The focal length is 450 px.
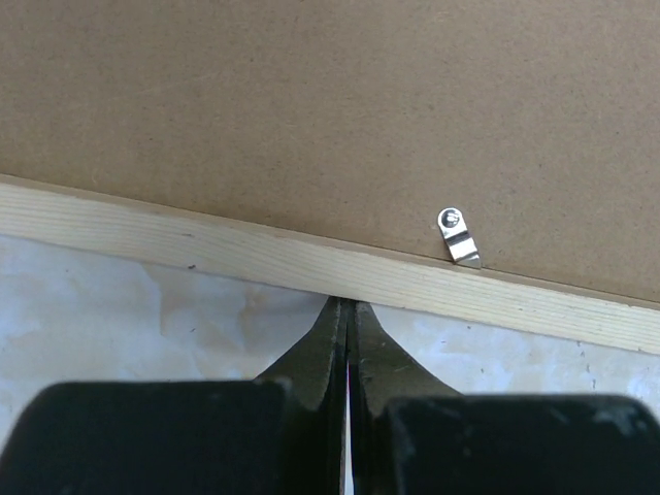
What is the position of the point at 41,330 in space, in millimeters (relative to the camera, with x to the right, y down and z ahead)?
(-98, 28, 154)

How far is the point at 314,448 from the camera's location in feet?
0.156

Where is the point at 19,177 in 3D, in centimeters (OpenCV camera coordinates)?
(-9.1, -2.1, 13.4)

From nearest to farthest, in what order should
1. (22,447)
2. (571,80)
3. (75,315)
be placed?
(22,447)
(571,80)
(75,315)

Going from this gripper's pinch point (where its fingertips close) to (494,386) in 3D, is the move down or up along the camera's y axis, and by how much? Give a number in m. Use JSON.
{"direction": "down", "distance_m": 0.032}

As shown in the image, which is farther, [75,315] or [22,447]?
[75,315]

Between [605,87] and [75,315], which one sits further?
[75,315]

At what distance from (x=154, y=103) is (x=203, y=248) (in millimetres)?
44

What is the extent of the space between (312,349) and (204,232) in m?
0.060

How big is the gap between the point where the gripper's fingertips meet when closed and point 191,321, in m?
0.055

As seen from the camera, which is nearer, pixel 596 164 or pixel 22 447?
pixel 22 447

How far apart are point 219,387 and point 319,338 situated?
0.227 ft

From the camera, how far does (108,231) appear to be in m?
0.139

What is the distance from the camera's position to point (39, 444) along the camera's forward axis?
32 mm

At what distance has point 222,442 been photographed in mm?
31

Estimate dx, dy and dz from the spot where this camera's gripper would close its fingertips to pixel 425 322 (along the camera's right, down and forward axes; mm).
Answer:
(26, 7, 4)

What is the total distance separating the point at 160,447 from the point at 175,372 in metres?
0.138

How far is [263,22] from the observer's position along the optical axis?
0.122 meters

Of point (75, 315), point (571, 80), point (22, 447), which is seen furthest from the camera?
point (75, 315)

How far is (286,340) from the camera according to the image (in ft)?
0.513

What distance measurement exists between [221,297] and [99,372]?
5.2 centimetres

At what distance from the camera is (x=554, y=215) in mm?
138

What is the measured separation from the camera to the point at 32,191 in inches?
5.22

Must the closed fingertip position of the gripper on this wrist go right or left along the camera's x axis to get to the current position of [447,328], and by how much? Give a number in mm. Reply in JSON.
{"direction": "right", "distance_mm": 34}

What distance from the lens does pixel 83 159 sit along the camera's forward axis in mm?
133

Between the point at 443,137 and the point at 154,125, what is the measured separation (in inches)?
3.33

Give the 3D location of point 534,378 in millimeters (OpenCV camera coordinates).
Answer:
(76, 49, 161)
